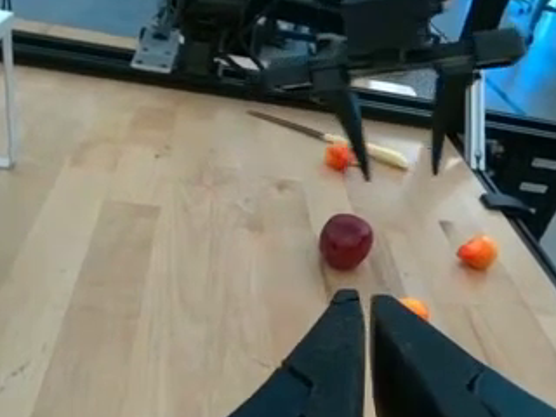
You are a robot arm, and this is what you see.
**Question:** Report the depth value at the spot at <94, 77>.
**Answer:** around 719 millimeters

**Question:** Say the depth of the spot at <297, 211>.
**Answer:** around 545 millimeters

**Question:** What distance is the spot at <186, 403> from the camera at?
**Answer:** around 336 millimeters

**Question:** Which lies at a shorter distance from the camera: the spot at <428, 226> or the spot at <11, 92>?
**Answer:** the spot at <11, 92>

